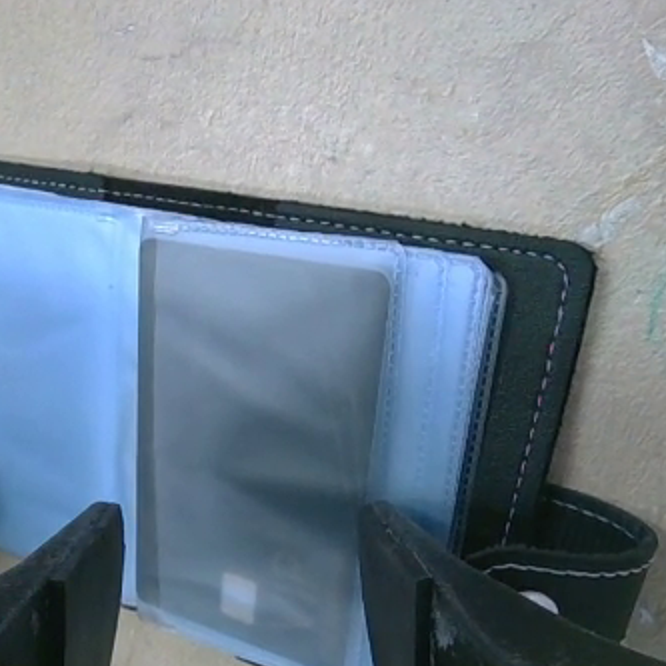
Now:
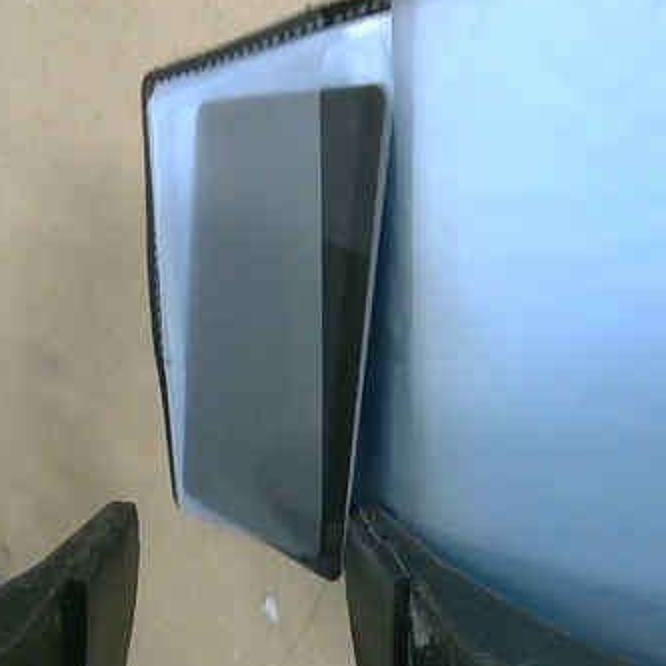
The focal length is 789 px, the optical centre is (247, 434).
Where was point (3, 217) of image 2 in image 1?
out of view
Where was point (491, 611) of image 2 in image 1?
on the gripper
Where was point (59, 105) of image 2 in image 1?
out of view
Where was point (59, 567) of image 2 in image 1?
on the gripper
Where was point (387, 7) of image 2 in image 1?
[121, 201]
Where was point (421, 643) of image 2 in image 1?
on the gripper
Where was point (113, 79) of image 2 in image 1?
out of view
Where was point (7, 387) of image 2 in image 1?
out of view
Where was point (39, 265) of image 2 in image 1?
out of view
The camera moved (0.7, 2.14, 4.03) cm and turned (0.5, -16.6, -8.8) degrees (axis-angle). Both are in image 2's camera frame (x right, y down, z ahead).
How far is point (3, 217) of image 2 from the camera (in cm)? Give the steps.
Same point in image 1: out of view, so can't triangulate
Depth by eye: about 26.5 cm
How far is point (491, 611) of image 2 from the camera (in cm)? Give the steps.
Same point in image 1: it moves with the camera, so can't triangulate
Depth by eye: about 9.1 cm
